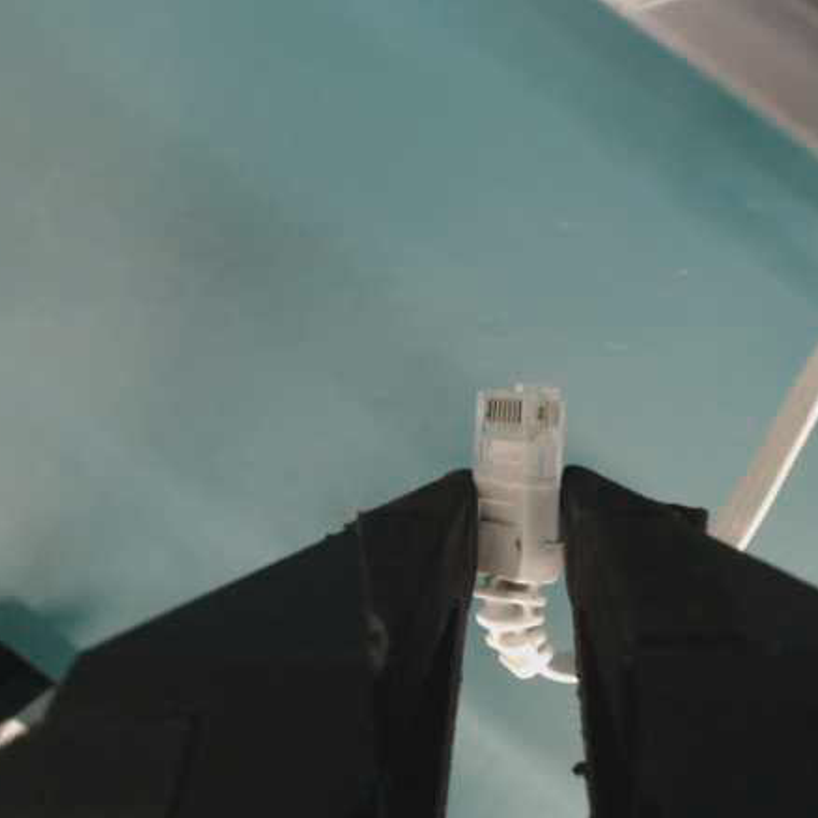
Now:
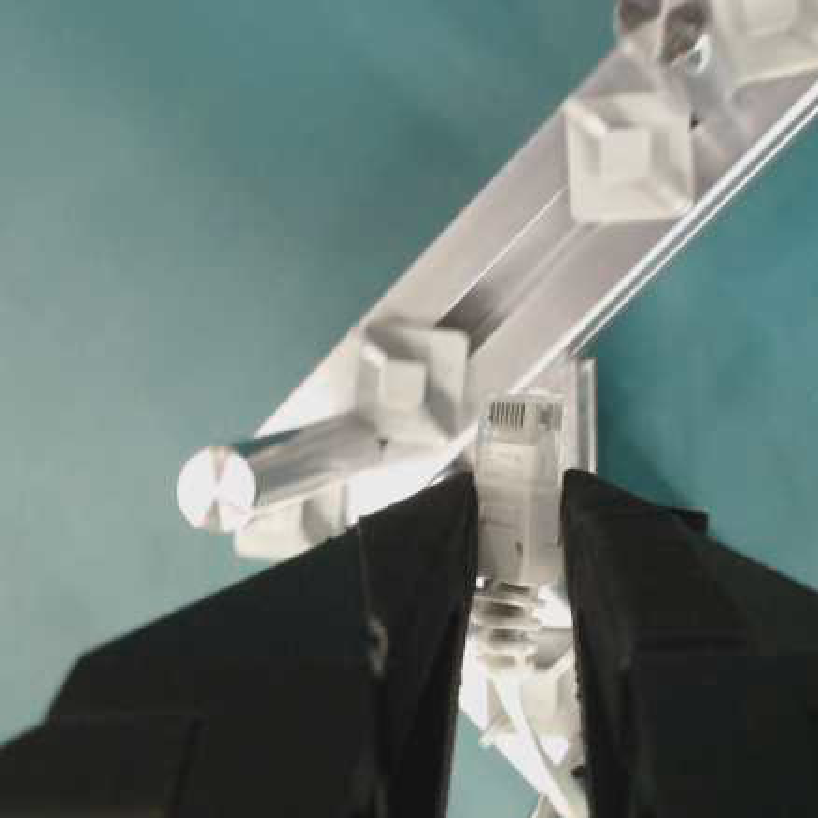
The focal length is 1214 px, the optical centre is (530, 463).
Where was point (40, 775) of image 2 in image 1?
on the gripper
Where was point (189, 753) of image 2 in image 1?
on the gripper
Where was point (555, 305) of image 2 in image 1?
out of view
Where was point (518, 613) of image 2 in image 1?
moved
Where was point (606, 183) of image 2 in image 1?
out of view
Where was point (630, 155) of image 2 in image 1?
out of view
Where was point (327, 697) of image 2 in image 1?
on the gripper
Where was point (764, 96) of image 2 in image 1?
out of view
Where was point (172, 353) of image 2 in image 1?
out of view
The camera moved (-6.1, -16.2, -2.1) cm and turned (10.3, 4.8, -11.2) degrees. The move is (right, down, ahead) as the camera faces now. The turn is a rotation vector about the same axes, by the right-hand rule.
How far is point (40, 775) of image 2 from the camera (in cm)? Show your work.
In image 1: it moves with the camera, so can't triangulate
Depth ≈ 7.1 cm
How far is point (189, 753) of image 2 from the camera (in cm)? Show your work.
In image 1: it moves with the camera, so can't triangulate
Depth ≈ 7.3 cm
